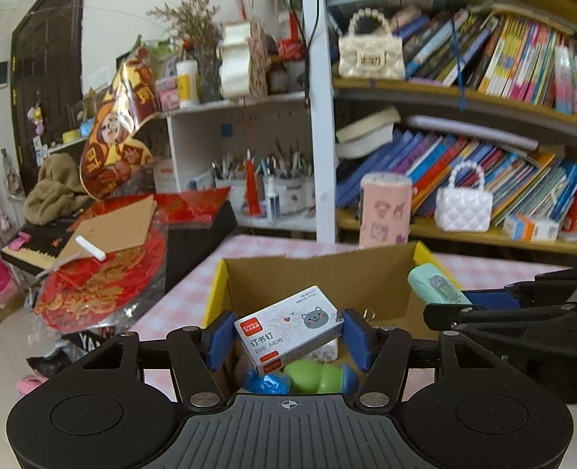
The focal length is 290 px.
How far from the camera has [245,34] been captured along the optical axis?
0.425 metres

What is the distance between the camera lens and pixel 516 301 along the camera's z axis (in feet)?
0.439

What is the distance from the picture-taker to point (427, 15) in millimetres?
408

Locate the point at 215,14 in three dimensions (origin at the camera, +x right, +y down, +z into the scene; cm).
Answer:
(-19.3, -58.1, 58.3)

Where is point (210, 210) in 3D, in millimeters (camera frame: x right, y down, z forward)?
(-173, -53, 623)

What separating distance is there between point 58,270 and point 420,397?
0.707m

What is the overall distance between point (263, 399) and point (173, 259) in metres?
0.496

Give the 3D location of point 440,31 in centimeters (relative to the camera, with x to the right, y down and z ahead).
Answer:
(29.6, -40.3, 40.7)

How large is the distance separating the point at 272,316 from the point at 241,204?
2.137ft

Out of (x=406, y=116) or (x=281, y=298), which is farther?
(x=406, y=116)

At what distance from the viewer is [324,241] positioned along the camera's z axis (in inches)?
23.71

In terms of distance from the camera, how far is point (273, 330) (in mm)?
136

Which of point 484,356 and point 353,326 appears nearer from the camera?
point 484,356

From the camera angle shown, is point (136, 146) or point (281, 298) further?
point (136, 146)

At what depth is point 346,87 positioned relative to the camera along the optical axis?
494mm

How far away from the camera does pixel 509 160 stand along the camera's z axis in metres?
0.475

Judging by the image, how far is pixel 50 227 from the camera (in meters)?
0.704

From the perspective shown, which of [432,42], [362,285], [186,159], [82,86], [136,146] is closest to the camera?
[362,285]

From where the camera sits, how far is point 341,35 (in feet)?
1.523

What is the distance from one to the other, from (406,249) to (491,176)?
0.376 m

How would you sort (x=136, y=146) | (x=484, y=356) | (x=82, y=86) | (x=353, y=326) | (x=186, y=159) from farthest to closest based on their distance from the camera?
(x=82, y=86), (x=186, y=159), (x=136, y=146), (x=353, y=326), (x=484, y=356)

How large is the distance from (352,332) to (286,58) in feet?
2.101

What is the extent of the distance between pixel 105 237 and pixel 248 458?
0.680m
